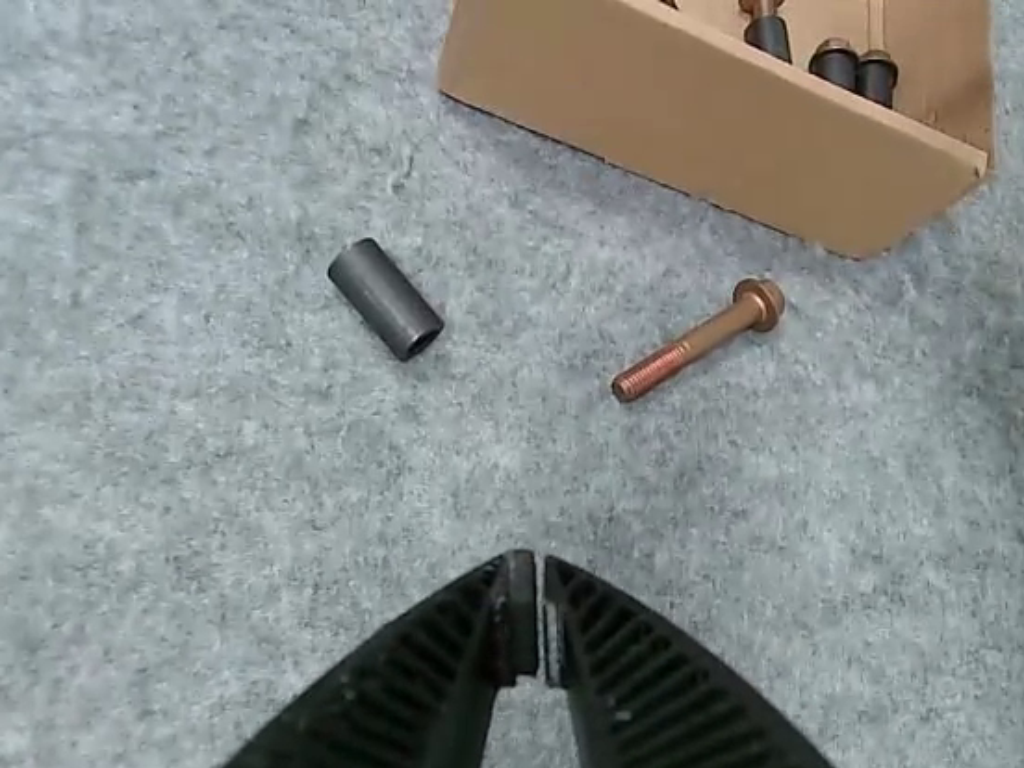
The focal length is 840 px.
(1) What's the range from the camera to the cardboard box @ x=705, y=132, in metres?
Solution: about 0.276m
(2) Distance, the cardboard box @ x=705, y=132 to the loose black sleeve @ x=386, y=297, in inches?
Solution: about 4.7in
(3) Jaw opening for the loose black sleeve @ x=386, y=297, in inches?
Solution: about 0.7in
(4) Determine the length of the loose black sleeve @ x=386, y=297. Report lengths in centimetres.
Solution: about 3.7cm
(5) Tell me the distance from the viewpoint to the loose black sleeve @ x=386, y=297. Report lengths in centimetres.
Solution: about 24.4cm
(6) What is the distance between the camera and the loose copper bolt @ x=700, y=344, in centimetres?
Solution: about 27.5cm
